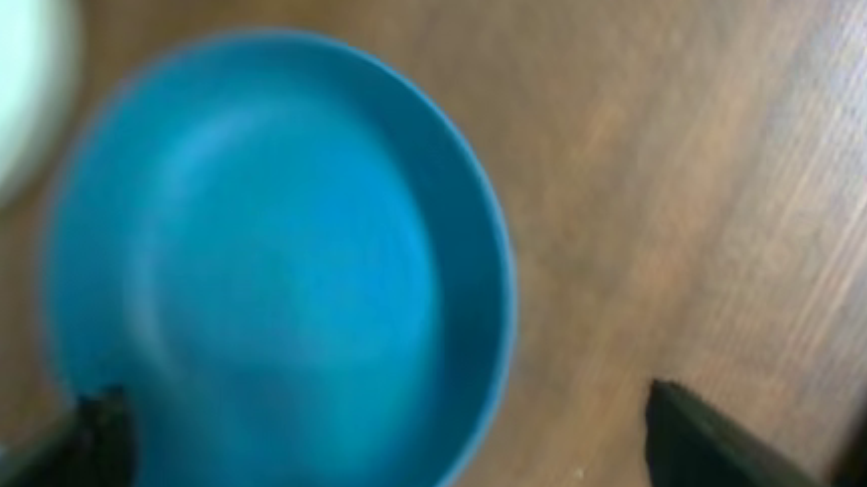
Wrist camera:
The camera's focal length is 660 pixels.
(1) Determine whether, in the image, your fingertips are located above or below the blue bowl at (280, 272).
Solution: The fingertips appear below the blue bowl at (280, 272) in the image.
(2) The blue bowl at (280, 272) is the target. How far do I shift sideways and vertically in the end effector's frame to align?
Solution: Shift 4.3 centimetres to the left and 8.9 centimetres down.
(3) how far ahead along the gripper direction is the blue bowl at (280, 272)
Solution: 17.8 centimetres.
